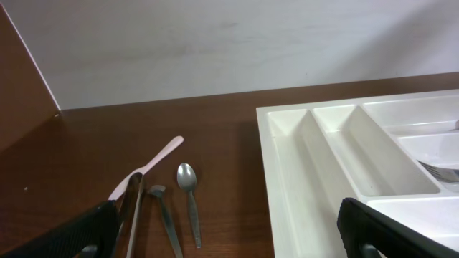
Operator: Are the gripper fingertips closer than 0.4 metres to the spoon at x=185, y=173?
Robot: Yep
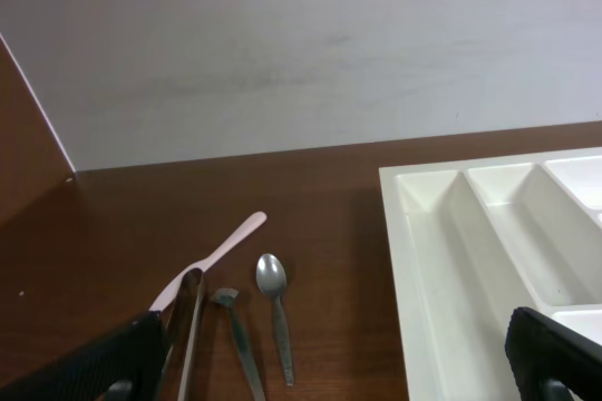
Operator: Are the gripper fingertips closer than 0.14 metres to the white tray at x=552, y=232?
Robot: Nope
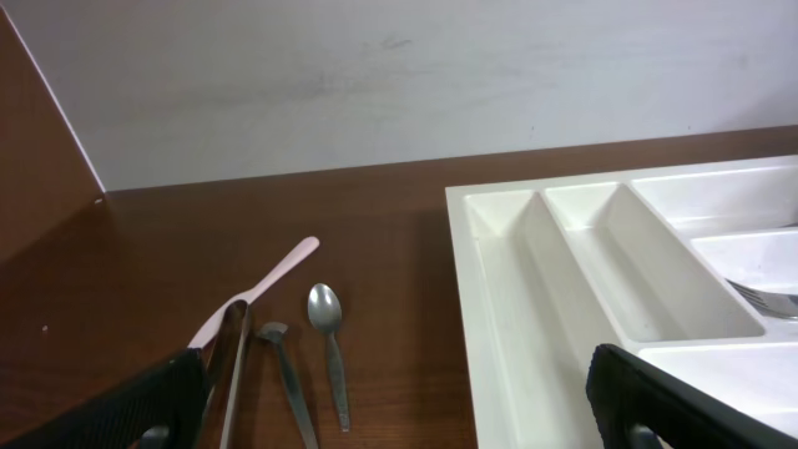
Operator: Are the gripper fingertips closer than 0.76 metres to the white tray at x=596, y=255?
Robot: Yep
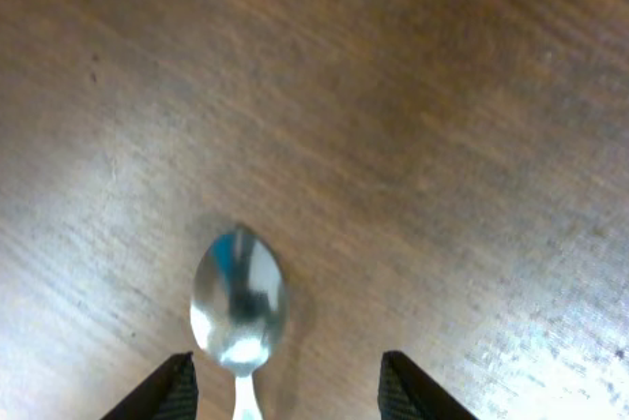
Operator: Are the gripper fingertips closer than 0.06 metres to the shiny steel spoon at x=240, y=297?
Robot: Yep
